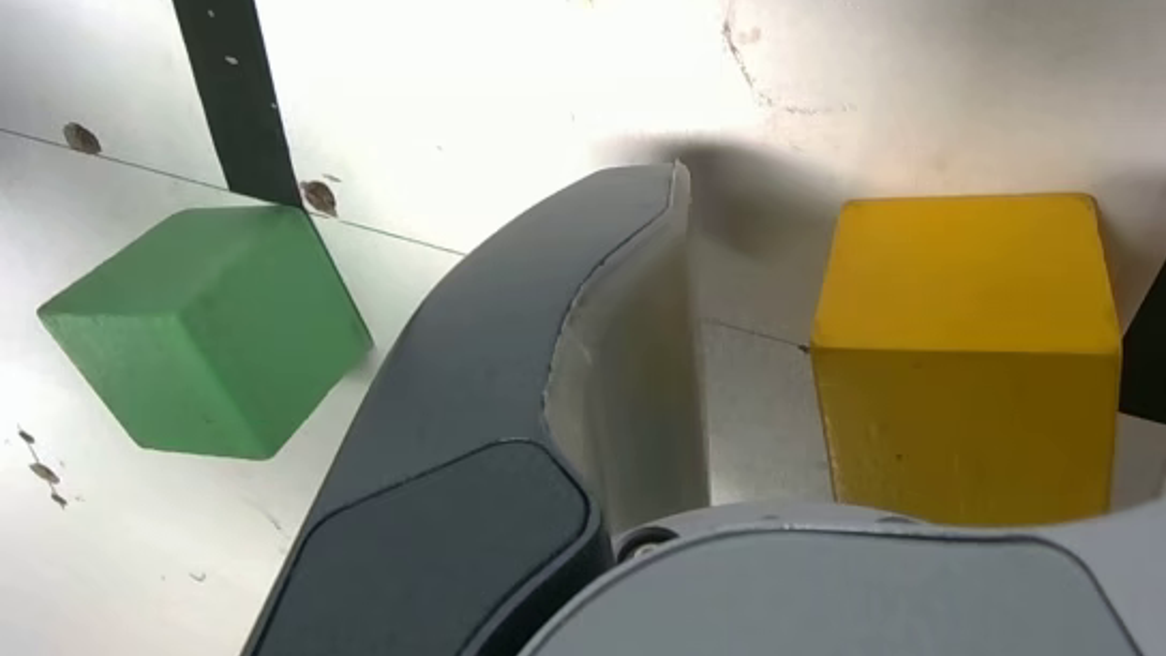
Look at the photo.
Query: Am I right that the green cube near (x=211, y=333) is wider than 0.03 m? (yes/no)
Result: Yes.
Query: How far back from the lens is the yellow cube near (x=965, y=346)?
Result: 0.112 m.
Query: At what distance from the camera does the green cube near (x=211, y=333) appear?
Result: 0.164 m.
